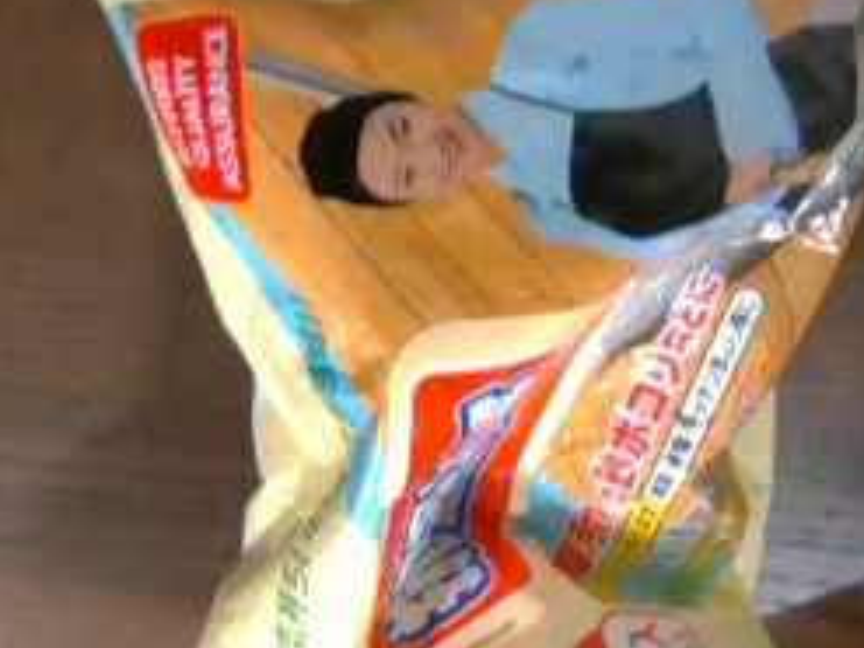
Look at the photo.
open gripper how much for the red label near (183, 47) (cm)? 1.4 centimeters
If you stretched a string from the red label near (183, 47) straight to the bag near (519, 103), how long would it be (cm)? 5.1 centimeters
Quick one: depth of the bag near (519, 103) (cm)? 16.9 centimeters
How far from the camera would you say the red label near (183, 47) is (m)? 0.171 meters
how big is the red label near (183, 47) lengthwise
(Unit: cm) 2.6 centimeters
